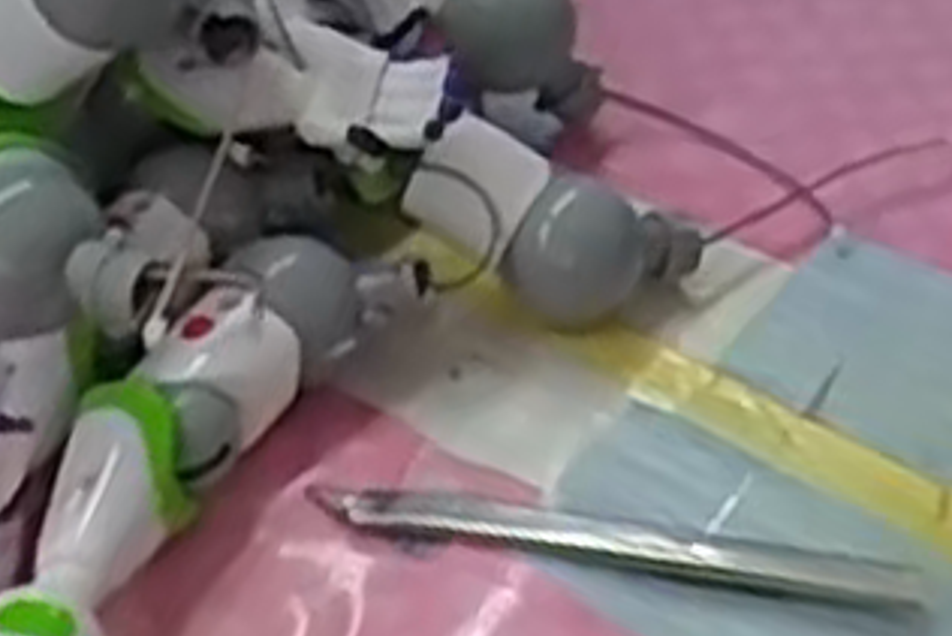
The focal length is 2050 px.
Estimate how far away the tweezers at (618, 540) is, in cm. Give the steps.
Opposite edges: (310, 494), (926, 591)
Physical span across the view ≈ 13.7 cm
Span in pixels = sqrt((926 - 310)^2 + (591 - 494)^2) = 624 px
Distance from the camera = focal length * physical span / span in pixels = 2050 * 13.7 / 624 = 45.0 cm
